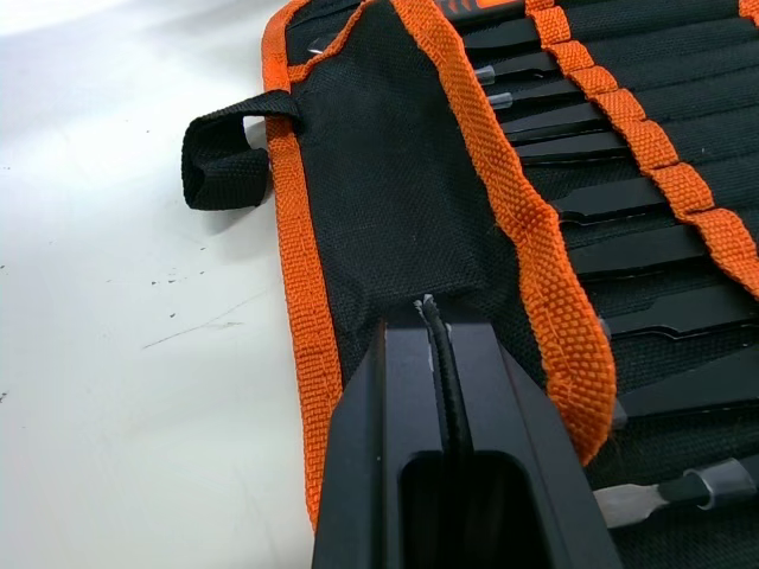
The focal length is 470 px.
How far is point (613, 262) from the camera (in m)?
0.099
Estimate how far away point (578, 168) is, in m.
0.119
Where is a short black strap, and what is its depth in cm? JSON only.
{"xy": [225, 172], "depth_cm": 12.1}
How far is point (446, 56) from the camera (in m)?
0.130
